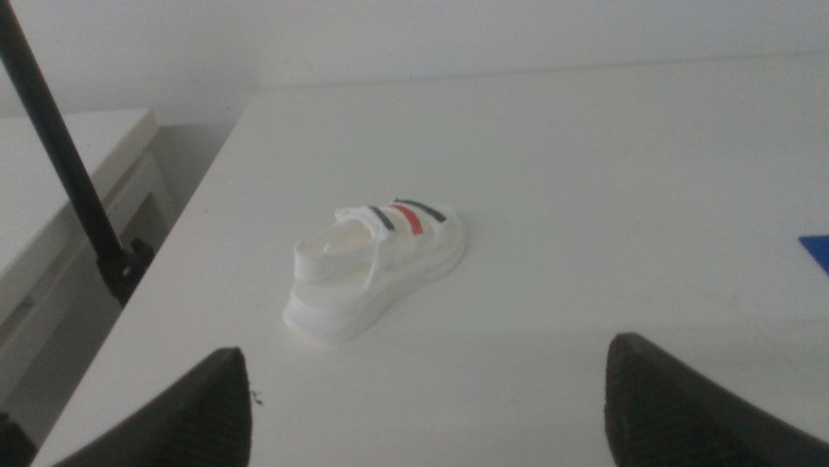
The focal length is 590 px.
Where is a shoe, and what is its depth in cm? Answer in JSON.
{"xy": [376, 270], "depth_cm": 32.5}
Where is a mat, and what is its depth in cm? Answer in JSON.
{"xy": [817, 251], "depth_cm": 34.3}
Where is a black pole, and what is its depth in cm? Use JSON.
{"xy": [65, 155], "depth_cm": 43.2}
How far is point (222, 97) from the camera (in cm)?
63.3
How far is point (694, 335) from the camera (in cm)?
29.9
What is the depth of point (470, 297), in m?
0.338
